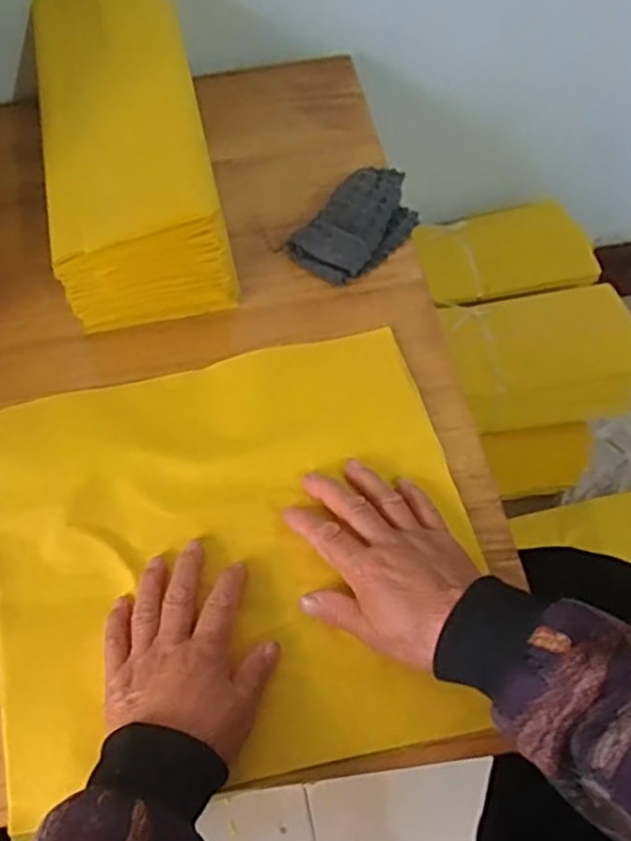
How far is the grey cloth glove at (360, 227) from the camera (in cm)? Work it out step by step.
Endpoints: (403, 173), (308, 271)
Actual span ≈ 11.4 cm
Span in the image = √((403 - 308)² + (271 - 173)²) = 136 px
Focal length ≈ 690 px
Depth = focal length · actual span / span in the image = 690 · 11.4 / 136 = 57.8 cm
